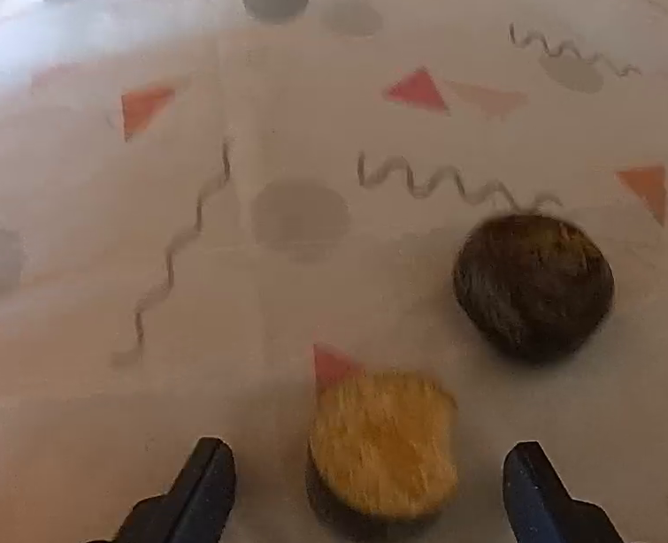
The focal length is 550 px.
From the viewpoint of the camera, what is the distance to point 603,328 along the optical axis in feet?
0.474

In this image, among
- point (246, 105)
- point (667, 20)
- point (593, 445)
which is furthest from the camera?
point (667, 20)

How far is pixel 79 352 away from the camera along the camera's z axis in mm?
135

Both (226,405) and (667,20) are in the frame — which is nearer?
(226,405)

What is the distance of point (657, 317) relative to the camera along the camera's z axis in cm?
14.7

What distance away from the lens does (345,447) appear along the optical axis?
4.00 inches

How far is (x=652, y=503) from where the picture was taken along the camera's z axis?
11.4 centimetres

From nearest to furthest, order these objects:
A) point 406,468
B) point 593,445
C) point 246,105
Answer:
point 406,468 → point 593,445 → point 246,105

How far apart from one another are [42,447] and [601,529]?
12.7 centimetres

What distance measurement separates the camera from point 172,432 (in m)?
0.125

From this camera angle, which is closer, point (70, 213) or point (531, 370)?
point (531, 370)

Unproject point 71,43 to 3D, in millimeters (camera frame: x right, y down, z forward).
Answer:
(-120, -104, 211)

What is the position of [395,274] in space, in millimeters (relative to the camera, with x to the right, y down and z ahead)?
(17, 1, 154)

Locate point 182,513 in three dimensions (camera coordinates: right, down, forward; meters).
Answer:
(-0.027, 0.041, 0.085)

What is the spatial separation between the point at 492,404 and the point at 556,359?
23 mm

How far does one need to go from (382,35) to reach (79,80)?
132 millimetres

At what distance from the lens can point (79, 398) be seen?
0.128 metres

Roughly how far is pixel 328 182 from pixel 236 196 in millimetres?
30

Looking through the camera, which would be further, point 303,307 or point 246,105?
point 246,105

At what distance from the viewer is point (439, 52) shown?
8.67 inches

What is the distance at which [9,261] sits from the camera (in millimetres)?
151

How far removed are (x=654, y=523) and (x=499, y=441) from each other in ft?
0.161

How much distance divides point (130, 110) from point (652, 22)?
0.262 m
